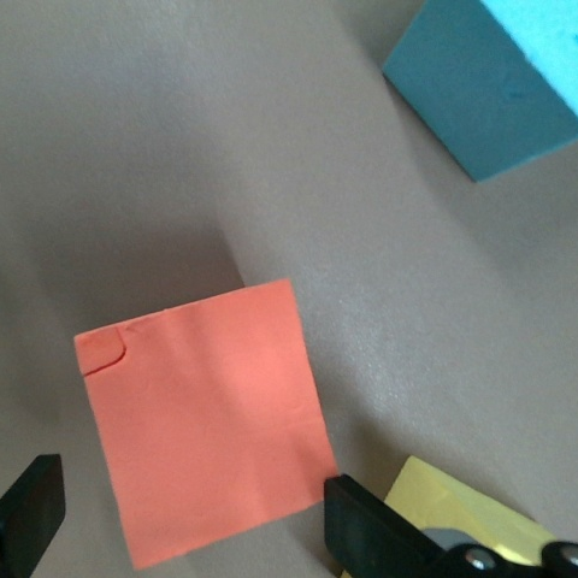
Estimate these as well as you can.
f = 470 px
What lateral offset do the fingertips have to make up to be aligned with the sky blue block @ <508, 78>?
3.5 in right, approximately.
